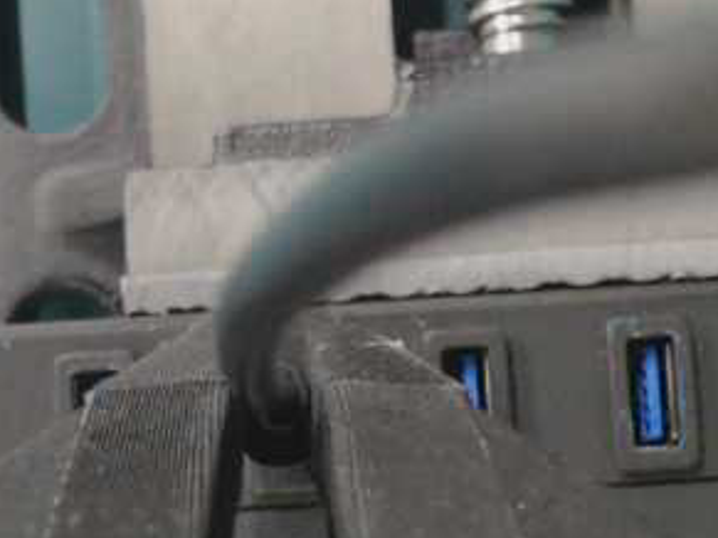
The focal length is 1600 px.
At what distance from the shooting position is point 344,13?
21.2 cm

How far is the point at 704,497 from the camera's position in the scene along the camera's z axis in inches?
7.13

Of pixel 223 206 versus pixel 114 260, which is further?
pixel 114 260

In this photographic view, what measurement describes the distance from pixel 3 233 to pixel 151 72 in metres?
0.04

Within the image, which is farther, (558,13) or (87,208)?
(87,208)

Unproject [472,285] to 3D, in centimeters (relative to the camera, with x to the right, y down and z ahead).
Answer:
(1.3, 0.2, 18.4)

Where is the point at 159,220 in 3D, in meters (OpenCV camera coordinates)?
(-0.023, -0.006, 0.183)

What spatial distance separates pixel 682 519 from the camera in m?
0.18

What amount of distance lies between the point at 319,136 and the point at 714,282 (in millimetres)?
48

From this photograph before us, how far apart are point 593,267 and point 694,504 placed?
29mm

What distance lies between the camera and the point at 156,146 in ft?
0.69

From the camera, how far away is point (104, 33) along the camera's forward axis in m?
0.23

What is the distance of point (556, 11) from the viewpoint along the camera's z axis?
20.1 centimetres

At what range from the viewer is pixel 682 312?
0.601 ft

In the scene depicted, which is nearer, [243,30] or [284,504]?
[284,504]

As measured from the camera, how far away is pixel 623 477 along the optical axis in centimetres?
18.1

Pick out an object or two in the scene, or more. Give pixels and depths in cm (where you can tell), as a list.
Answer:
- USB (280, 405)
- fixed hub (687, 442): 17.9 cm
